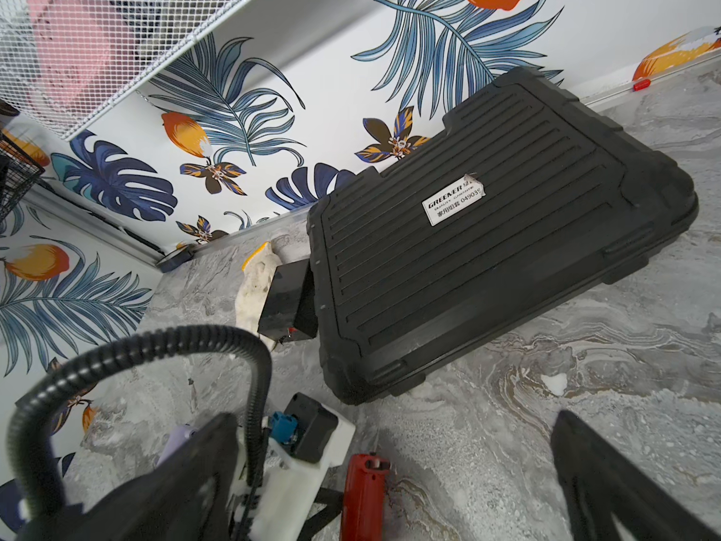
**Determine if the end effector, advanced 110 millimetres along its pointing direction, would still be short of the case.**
yes

